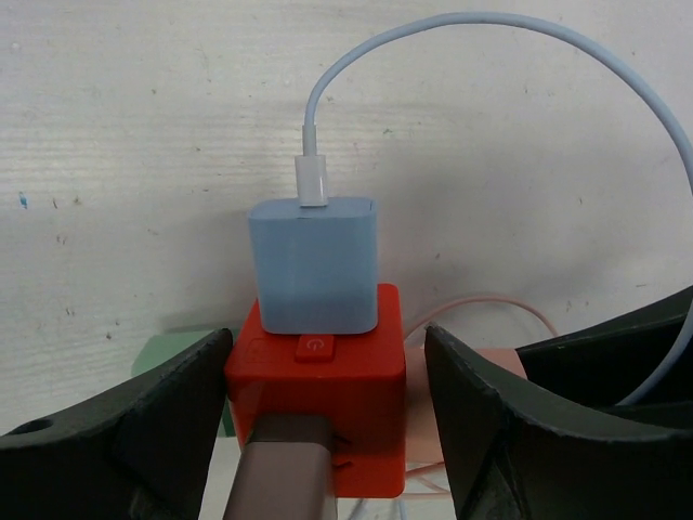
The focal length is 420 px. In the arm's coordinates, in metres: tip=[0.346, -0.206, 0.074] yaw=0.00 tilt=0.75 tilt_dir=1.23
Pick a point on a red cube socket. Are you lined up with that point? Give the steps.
Red cube socket: pixel (370, 392)
Spot straight below the gripper: (330, 333)
Offset right in the picture ≈ 0.007 m
Offset up in the picture ≈ -0.013 m
Picture right, in the arm's axes = (cos(yaw), sin(yaw)) = (cos(0.00), sin(0.00)) = (1.000, 0.000)
Picture up, in the arm's axes = (-sin(yaw), cos(yaw)) = (0.000, 1.000)
Move = offset right × picture right + offset up × picture up = 0.007 × (1.000, 0.000) + (-0.013) × (0.000, 1.000) = (0.007, -0.013) m
Target = tip + move = (0.346, -0.206) + (0.007, -0.013) = (0.353, -0.219) m
Distance to move = √(0.007² + (-0.013)²) = 0.015 m
Lined up (within 0.02 m)? 0.015 < 0.02, so yes
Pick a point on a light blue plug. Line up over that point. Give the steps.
Light blue plug: pixel (313, 265)
Spot straight below the gripper: (330, 333)
Offset right in the picture ≈ -0.007 m
Offset up in the picture ≈ 0.025 m
Picture right, in the arm's axes = (cos(yaw), sin(yaw)) = (cos(0.00), sin(0.00)) = (1.000, 0.000)
Picture up, in the arm's axes = (-sin(yaw), cos(yaw)) = (0.000, 1.000)
Move = offset right × picture right + offset up × picture up = -0.007 × (1.000, 0.000) + 0.025 × (0.000, 1.000) = (-0.007, 0.025) m
Target = tip + move = (0.346, -0.206) + (-0.007, 0.025) = (0.339, -0.181) m
Distance to move = √((-0.007)² + 0.025²) = 0.026 m
Already lined up (within 0.02 m)? 0.026 ≥ 0.02, so no
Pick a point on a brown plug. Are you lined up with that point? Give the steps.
Brown plug: pixel (284, 482)
Spot straight below the gripper: (330, 333)
Offset right in the picture ≈ -0.022 m
Offset up in the picture ≈ -0.030 m
Picture right, in the arm's axes = (cos(yaw), sin(yaw)) = (cos(0.00), sin(0.00)) = (1.000, 0.000)
Picture up, in the arm's axes = (-sin(yaw), cos(yaw)) = (0.000, 1.000)
Move = offset right × picture right + offset up × picture up = -0.022 × (1.000, 0.000) + (-0.030) × (0.000, 1.000) = (-0.022, -0.030) m
Target = tip + move = (0.346, -0.206) + (-0.022, -0.030) = (0.324, -0.236) m
Distance to move = √((-0.022)² + (-0.030)²) = 0.037 m
Lined up (within 0.02 m)? 0.037 ≥ 0.02, so no
